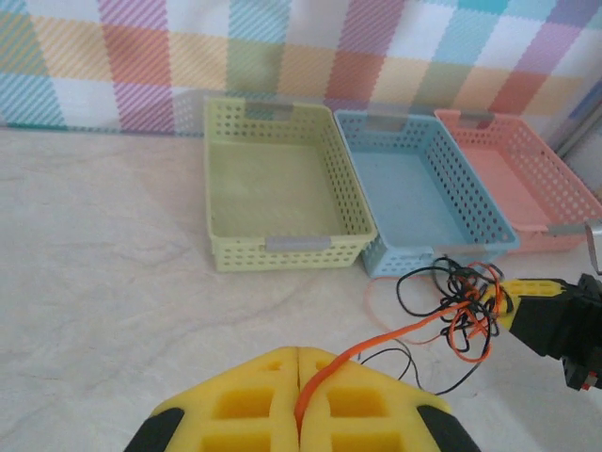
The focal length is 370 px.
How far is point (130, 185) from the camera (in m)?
0.55
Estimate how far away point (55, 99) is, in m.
0.58
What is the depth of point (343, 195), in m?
0.56
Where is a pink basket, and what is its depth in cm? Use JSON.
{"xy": [540, 195], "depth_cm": 69.8}
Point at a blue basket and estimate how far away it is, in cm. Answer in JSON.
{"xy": [434, 209], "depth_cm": 63.1}
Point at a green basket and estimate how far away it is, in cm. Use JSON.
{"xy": [287, 207], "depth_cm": 57.2}
